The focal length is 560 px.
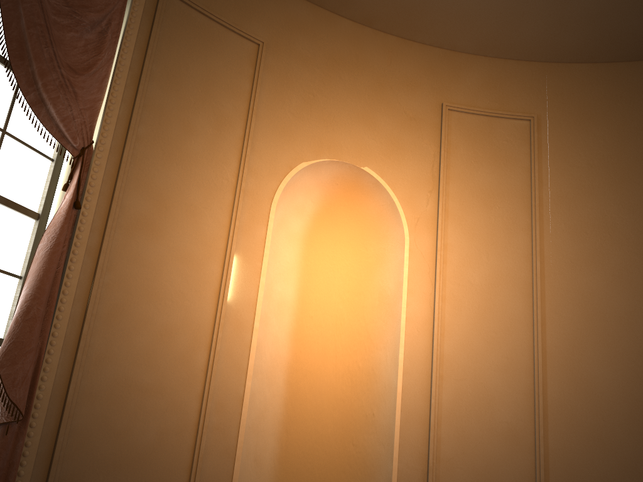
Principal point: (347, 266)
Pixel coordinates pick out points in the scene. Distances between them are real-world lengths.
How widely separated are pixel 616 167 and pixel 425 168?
1357 mm

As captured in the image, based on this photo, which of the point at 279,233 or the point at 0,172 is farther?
the point at 279,233

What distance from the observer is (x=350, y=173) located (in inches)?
150

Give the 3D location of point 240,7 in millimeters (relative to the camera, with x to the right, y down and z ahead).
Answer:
(-675, -1642, 3530)

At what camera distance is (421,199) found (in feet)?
12.5

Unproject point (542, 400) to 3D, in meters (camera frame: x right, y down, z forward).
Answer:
(1.23, 0.84, 3.49)

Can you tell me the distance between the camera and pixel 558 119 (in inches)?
161

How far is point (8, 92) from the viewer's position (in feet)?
8.52

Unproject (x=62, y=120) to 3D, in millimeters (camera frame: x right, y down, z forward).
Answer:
(-1329, -684, 2599)

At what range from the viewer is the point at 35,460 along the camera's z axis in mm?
2354

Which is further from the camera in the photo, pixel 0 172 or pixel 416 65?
pixel 416 65

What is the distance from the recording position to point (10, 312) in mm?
2578

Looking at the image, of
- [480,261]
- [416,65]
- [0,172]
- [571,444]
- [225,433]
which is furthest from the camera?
[416,65]

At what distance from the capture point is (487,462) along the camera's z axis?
11.0ft

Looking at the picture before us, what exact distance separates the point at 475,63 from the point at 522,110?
510mm

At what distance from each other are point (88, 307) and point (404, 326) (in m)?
1.83

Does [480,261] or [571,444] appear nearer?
[571,444]

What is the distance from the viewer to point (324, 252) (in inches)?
156

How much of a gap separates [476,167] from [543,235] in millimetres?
667

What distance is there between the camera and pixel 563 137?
405cm

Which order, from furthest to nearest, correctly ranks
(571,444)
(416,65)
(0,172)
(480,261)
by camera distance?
1. (416,65)
2. (480,261)
3. (571,444)
4. (0,172)

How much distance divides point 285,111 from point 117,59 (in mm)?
1042

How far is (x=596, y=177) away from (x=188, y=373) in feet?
9.91
